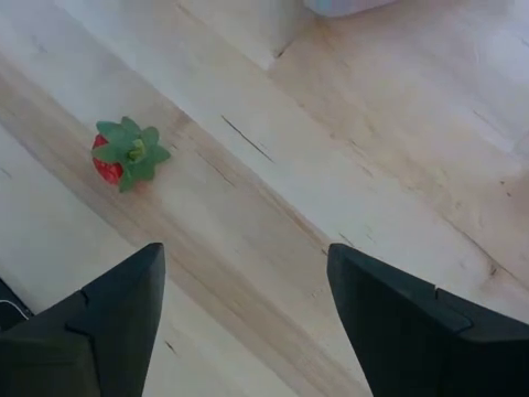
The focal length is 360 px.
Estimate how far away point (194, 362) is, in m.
0.183
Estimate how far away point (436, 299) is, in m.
0.071
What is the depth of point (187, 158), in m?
0.195
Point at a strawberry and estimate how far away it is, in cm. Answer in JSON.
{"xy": [126, 154], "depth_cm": 17.4}
